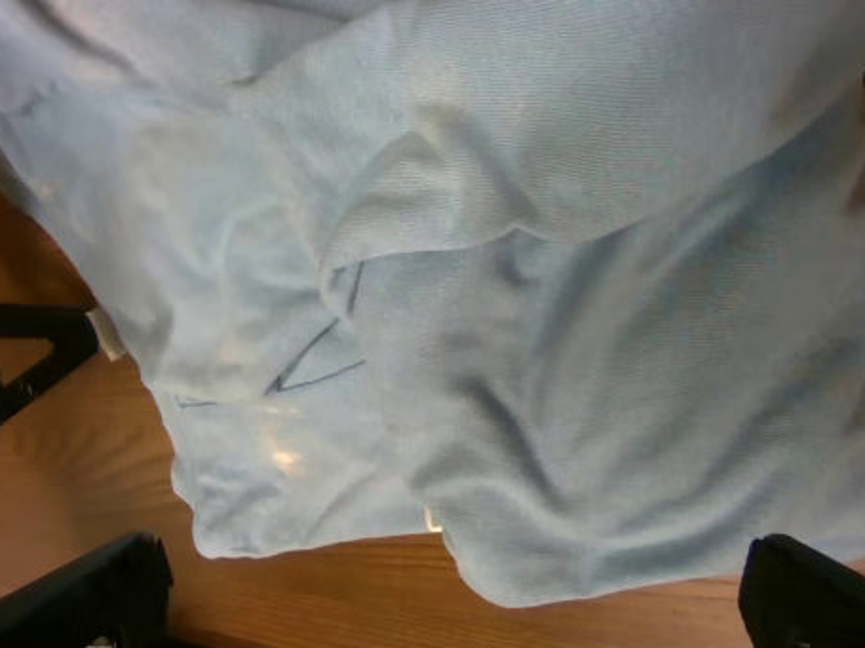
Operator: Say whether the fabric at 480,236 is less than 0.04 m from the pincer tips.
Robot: no
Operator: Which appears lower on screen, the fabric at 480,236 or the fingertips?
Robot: the fingertips
